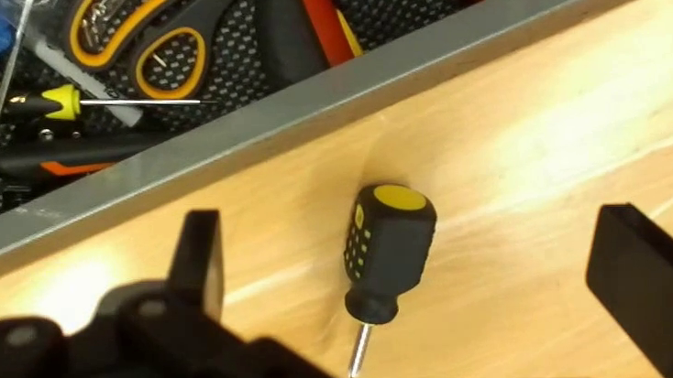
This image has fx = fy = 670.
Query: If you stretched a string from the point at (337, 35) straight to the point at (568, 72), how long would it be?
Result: 14.0 cm
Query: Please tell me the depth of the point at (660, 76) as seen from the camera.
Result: 38.8 cm
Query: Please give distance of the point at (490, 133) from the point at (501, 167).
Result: 2.3 cm
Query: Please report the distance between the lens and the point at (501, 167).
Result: 38.7 cm
